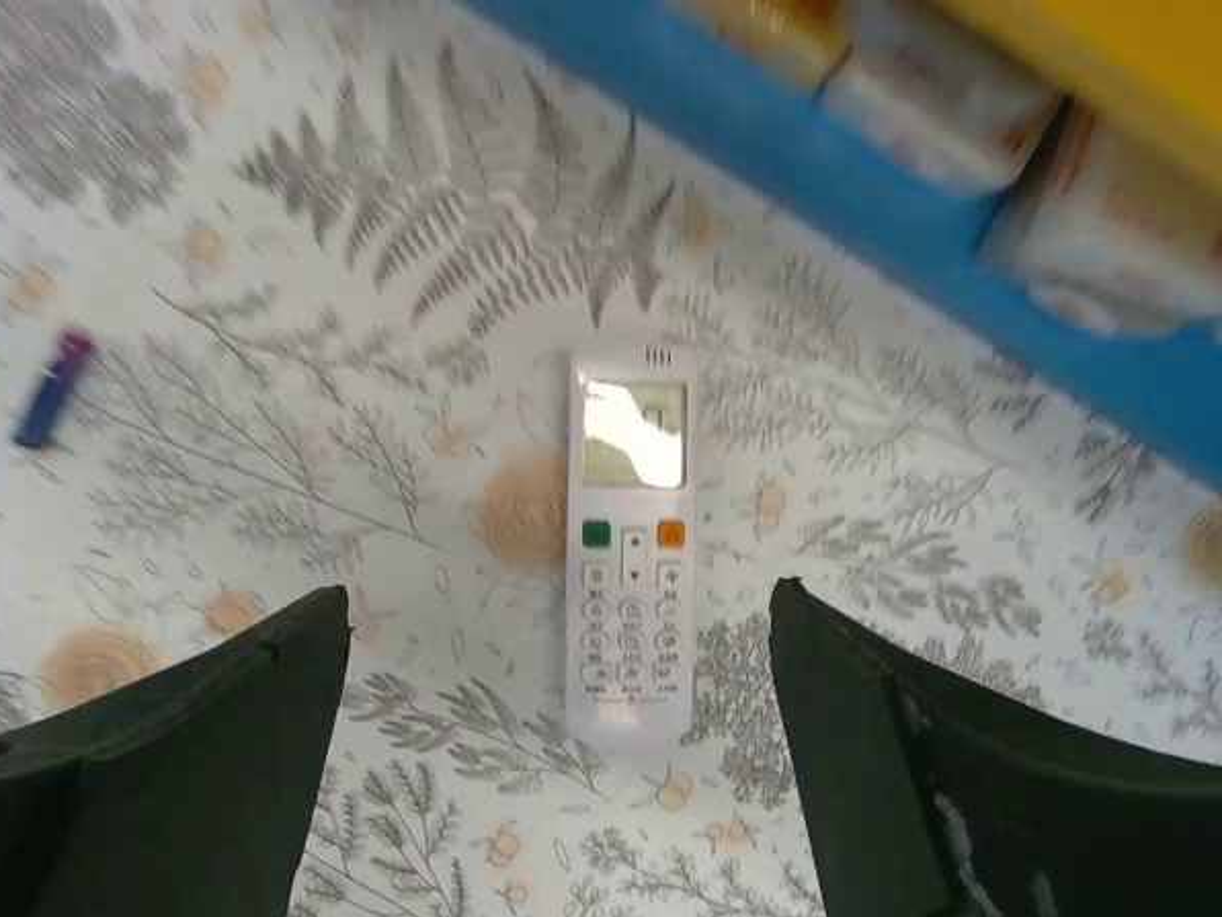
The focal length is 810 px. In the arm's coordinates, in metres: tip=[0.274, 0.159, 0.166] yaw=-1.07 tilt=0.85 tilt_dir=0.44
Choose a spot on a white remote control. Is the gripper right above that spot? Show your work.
White remote control: pixel (632, 511)
Going straight down, the gripper lands at: (537, 543)
Offset right in the picture ≈ 0.032 m
Offset up in the picture ≈ 0.012 m
Picture right, in the arm's axes = (cos(yaw), sin(yaw)) = (cos(-1.07), sin(-1.07)) = (0.480, -0.877)
Picture up, in the arm's axes = (-sin(yaw), cos(yaw)) = (0.877, 0.480)
Move = offset right × picture right + offset up × picture up = 0.032 × (0.480, -0.877) + 0.012 × (0.877, 0.480) = (0.026, -0.022) m
Goal = tip + move = (0.274, 0.159) + (0.026, -0.022) = (0.300, 0.137) m
Distance to move = √(0.026² + (-0.022)²) = 0.034 m
Lined up (within 0.02 m)? 0.034 ≥ 0.02, so no
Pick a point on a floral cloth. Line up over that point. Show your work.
Floral cloth: pixel (335, 230)
Going straight down, the gripper lands at: (537, 543)
Offset right in the picture ≈ -0.074 m
Offset up in the picture ≈ 0.113 m
Picture right, in the arm's axes = (cos(yaw), sin(yaw)) = (cos(-1.07), sin(-1.07)) = (0.480, -0.877)
Picture up, in the arm's axes = (-sin(yaw), cos(yaw)) = (0.877, 0.480)
Move = offset right × picture right + offset up × picture up = -0.074 × (0.480, -0.877) + 0.113 × (0.877, 0.480) = (0.064, 0.119) m
Goal = tip + move = (0.274, 0.159) + (0.064, 0.119) = (0.338, 0.278) m
Distance to move = √(0.064² + 0.119²) = 0.135 m
Already lined up (within 0.02 m)? 0.135 ≥ 0.02, so no
